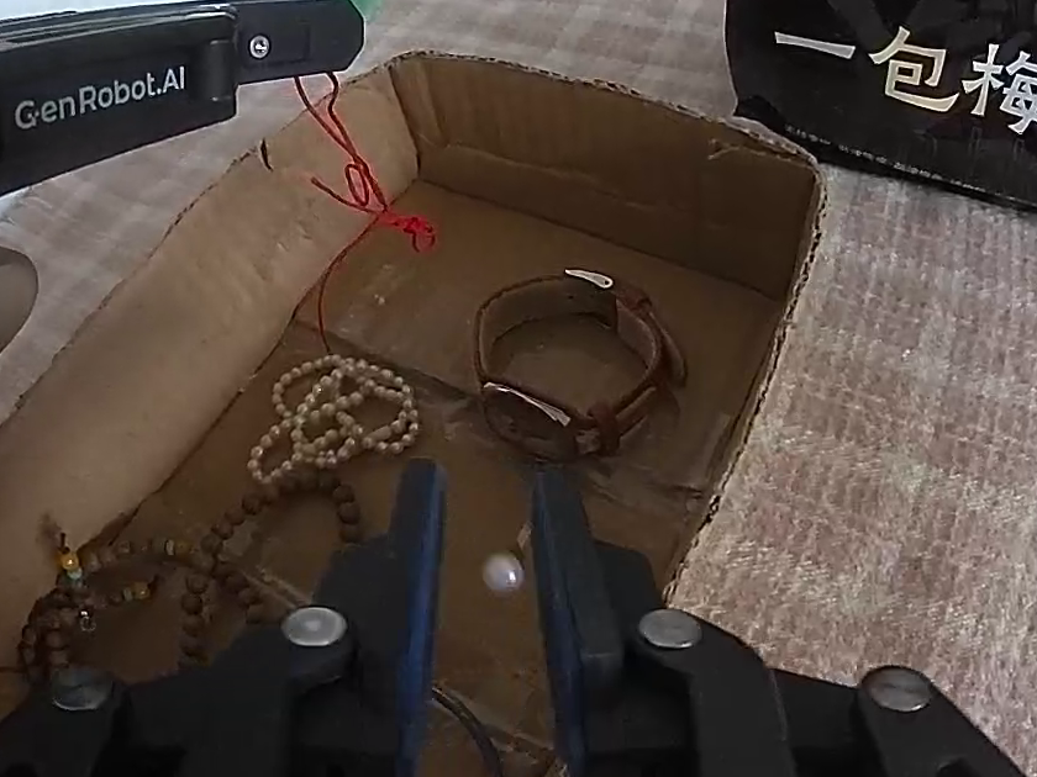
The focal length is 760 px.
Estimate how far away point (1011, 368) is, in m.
0.202
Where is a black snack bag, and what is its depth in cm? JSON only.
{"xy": [998, 1], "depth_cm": 20.1}
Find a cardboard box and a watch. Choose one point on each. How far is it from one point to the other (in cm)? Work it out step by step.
Cardboard box: pixel (538, 174), depth: about 26.8 cm
Watch: pixel (559, 429), depth: about 19.9 cm
Difference across the image: about 7.8 cm
Depth difference = 26.8 - 19.9 = 6.9 cm
Distance = sqrt(difference across the image^2 + depth difference^2) = sqrt(7.8^2 + 6.9^2) = 10.4 cm
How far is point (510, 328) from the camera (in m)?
0.242
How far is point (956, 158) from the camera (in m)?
0.240
